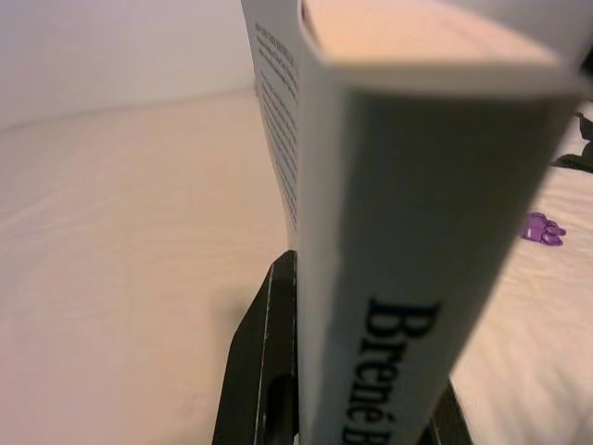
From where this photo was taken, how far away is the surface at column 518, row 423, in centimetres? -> Depth: 37.7 centimetres.
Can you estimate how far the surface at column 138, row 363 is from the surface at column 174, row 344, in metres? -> Estimated: 0.044 metres.
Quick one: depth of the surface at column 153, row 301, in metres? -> I'd say 0.491 metres.
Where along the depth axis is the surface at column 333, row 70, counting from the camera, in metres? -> 0.045 metres, roughly.
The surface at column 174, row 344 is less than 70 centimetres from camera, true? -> Yes.
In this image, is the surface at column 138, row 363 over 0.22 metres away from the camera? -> Yes.
